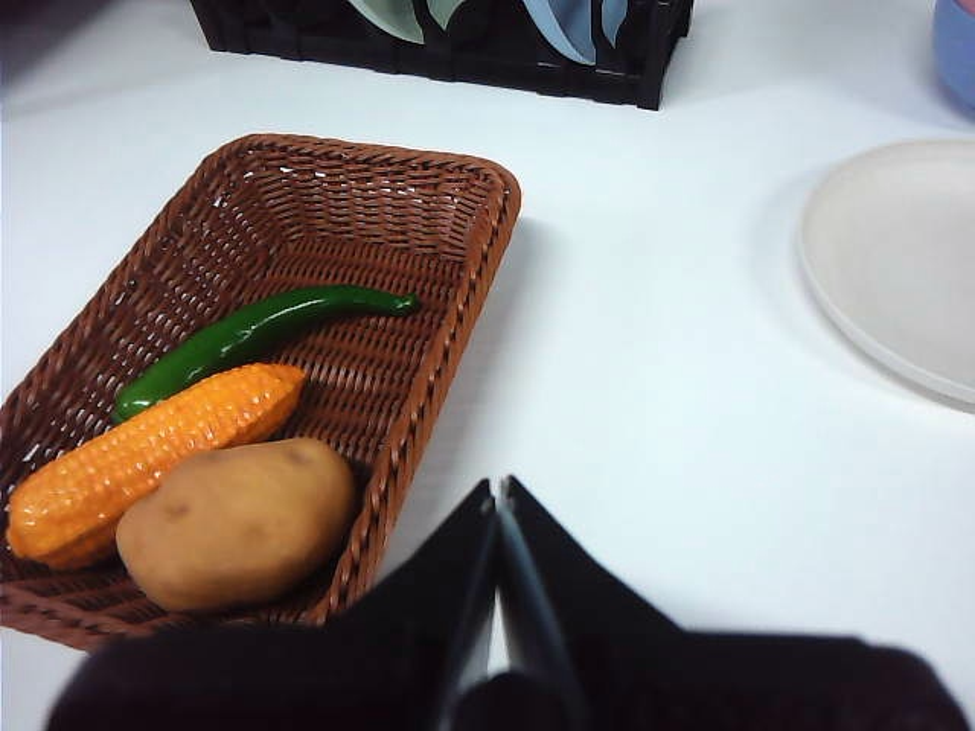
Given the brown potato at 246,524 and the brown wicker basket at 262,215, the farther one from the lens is the brown wicker basket.
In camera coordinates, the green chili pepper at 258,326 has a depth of 0.364 m.
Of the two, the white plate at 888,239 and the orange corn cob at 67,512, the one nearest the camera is the orange corn cob.
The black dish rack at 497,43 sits 0.569 m from the camera.
